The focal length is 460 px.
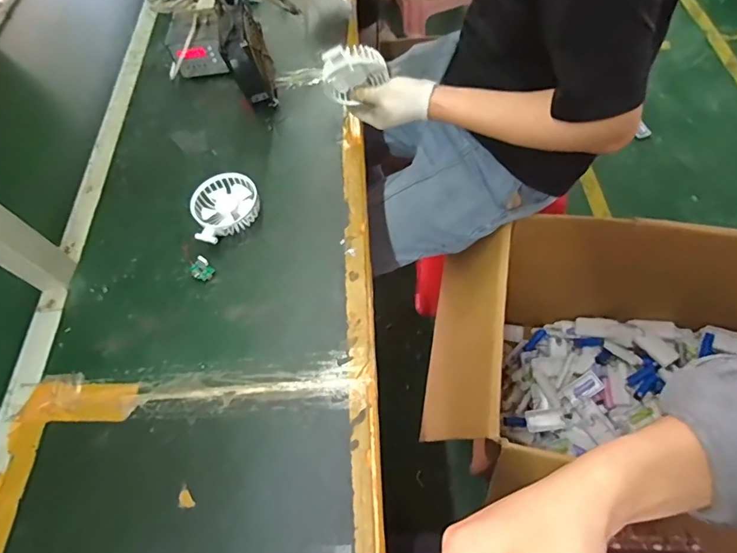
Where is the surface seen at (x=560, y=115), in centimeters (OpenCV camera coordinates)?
(23.8, -20.1, 56.8)

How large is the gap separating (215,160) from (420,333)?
76.1 centimetres

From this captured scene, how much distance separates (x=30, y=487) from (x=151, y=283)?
0.831ft

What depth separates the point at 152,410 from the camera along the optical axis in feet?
1.698

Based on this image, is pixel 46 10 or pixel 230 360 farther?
pixel 46 10

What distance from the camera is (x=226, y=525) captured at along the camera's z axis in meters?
0.458

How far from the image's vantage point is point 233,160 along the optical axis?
2.210ft

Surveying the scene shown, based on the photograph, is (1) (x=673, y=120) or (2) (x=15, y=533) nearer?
(2) (x=15, y=533)

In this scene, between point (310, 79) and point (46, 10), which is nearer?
point (310, 79)

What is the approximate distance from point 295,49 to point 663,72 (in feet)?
4.558

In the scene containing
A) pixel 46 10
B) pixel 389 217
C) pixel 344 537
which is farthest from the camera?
pixel 46 10

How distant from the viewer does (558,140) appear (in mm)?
587

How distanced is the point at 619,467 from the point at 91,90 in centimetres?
126.7

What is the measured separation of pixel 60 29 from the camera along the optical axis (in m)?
1.065

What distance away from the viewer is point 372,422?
0.492 metres

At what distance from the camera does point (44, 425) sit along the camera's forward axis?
0.514 meters

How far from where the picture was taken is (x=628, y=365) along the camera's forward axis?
3.368 ft

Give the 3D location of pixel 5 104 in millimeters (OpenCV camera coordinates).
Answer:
(-729, -346, 897)

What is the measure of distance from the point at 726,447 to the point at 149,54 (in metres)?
0.985

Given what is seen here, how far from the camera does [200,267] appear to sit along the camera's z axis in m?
0.589

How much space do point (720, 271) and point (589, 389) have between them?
356mm

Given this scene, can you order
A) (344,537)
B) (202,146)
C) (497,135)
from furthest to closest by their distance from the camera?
(202,146)
(497,135)
(344,537)

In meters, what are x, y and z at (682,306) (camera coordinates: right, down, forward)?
(0.665, 0.062, 0.983)
